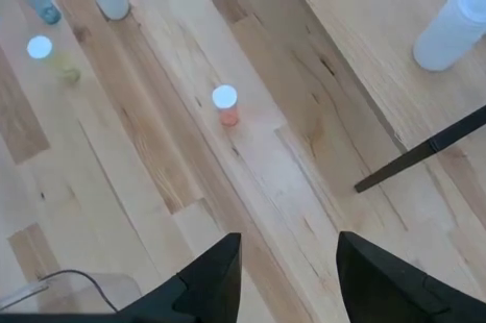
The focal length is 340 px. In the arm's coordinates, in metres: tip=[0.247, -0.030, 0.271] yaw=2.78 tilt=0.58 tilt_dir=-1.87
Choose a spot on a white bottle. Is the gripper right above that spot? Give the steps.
White bottle: at (466, 17)
Spot straight below the gripper: (276, 259)
Offset right in the picture ≈ 0.116 m
Offset up in the picture ≈ 0.145 m
Picture right, in the arm's axes = (cos(yaw), sin(yaw)) = (cos(2.78), sin(2.78)) = (-0.935, 0.354)
Picture up, in the arm's axes = (-sin(yaw), cos(yaw)) = (-0.354, -0.935)
Move = offset right × picture right + offset up × picture up = 0.116 × (-0.935, 0.354) + 0.145 × (-0.354, -0.935) = (-0.160, -0.095) m
New position = tip + move = (0.247, -0.030) + (-0.160, -0.095) = (0.087, -0.125) m
Distance to move = √((-0.160)² + (-0.095)²) = 0.186 m
Lined up (within 0.02 m)? 0.186 ≥ 0.02, so no
